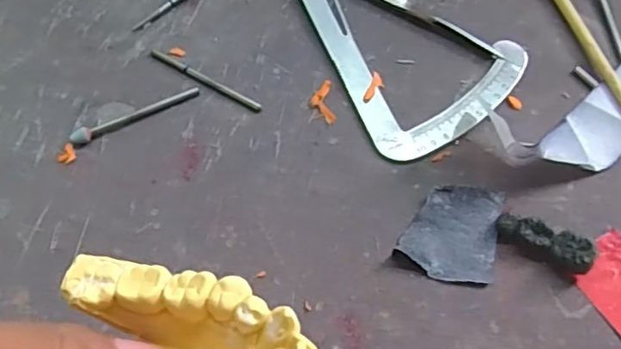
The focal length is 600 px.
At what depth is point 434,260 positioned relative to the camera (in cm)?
17.1

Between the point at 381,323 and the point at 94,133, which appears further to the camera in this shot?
the point at 94,133

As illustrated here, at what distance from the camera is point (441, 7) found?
0.21m

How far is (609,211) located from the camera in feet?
0.58

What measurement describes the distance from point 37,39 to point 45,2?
17mm

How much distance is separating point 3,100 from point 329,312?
127mm

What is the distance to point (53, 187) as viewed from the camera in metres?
0.18

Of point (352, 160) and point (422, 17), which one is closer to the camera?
point (352, 160)

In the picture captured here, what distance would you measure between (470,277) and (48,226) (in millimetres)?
123

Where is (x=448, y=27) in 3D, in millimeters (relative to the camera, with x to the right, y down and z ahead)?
(48, -50, 205)

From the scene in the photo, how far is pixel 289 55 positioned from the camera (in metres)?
0.20

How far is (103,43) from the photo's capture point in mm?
208

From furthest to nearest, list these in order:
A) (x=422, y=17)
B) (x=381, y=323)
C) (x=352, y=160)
(x=422, y=17), (x=352, y=160), (x=381, y=323)

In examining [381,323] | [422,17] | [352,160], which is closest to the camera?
[381,323]

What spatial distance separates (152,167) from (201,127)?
0.78 inches

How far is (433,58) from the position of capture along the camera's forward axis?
0.665ft

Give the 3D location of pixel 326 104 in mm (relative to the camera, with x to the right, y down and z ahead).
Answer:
(5, -23, 195)

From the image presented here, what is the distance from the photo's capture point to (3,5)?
0.22 meters

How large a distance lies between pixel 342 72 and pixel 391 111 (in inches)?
0.85

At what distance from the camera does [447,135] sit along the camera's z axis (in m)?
0.19

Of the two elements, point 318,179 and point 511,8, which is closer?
point 318,179

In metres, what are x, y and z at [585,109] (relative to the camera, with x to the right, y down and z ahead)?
(0.087, -0.021, 0.190)

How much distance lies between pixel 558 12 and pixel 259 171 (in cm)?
11.9
